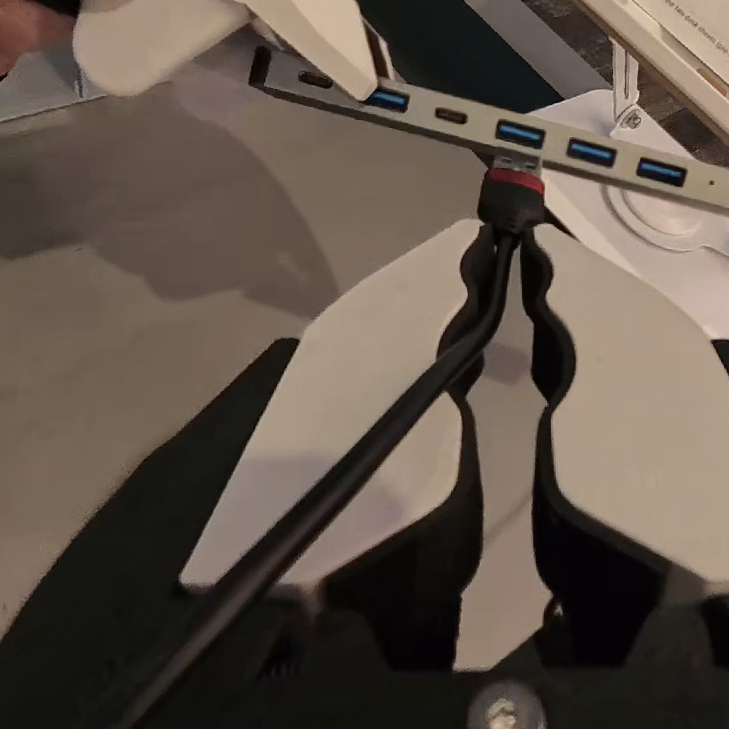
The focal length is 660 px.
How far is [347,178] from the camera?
388 millimetres

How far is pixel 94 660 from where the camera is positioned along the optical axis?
0.07 meters

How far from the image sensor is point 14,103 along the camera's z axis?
35.5 centimetres

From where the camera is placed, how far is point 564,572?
0.244ft

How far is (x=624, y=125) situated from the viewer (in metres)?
0.45

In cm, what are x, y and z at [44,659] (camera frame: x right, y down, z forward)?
(-2.6, 2.5, 7.1)

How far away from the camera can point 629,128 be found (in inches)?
17.52

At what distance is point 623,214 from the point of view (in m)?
0.41

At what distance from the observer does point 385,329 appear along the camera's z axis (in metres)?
0.10

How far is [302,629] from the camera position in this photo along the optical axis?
6.9 cm
